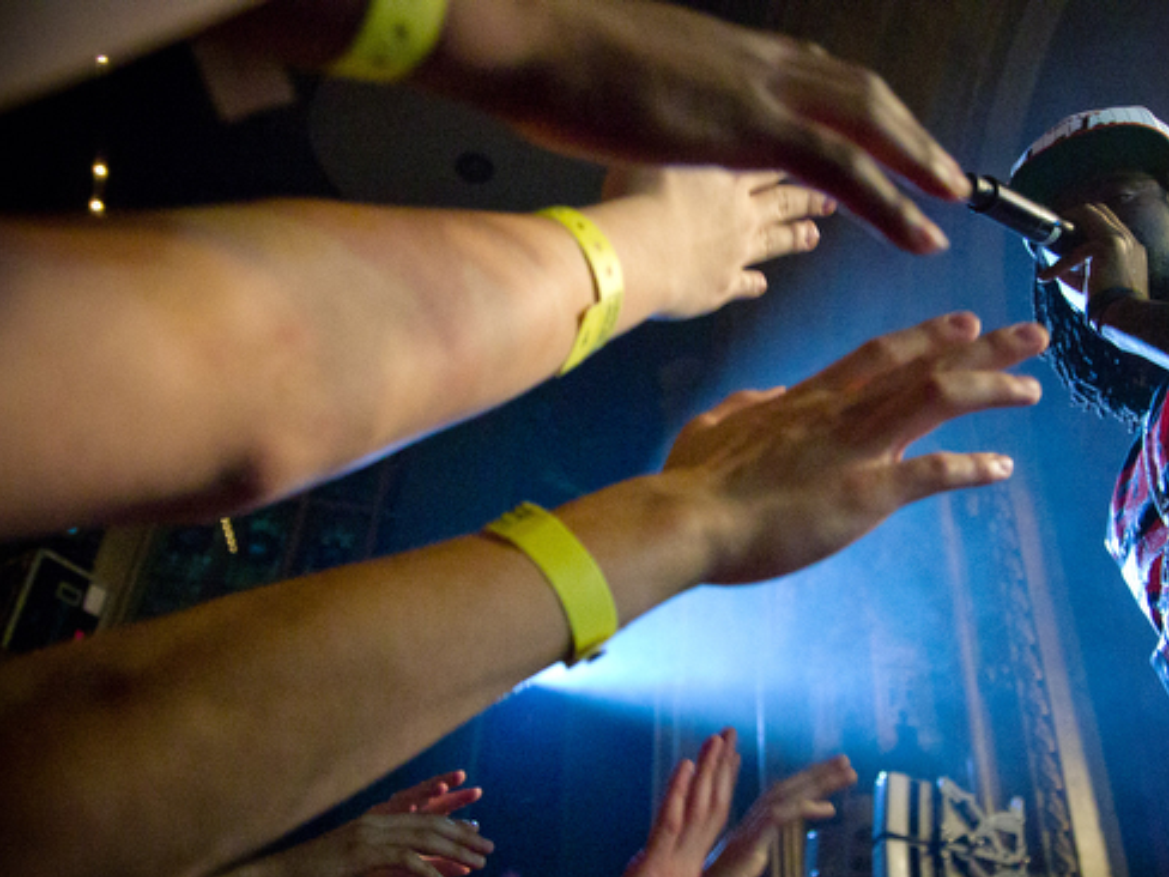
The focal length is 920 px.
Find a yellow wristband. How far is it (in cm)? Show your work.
Location: (604, 283)
Endpoints: (583, 216), (597, 348)
Apparent span = √((597 - 583)² + (348 - 216)²) = 133 px
Real span ≈ 6.6 cm
Depth = focal length · real span / apparent span = 920 · 6.6 / 133 = 45.7 cm
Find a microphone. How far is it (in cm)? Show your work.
Location: (1019, 214)
Endpoints: (968, 180), (1069, 243)
Apparent span = √((1069 - 968)² + (243 - 180)²) = 119 px
Real span ≈ 8.9 cm
Depth = focal length · real span / apparent span = 920 · 8.9 / 119 = 68.8 cm
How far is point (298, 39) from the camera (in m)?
0.336
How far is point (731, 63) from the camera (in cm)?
36.3
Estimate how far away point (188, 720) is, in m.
0.290
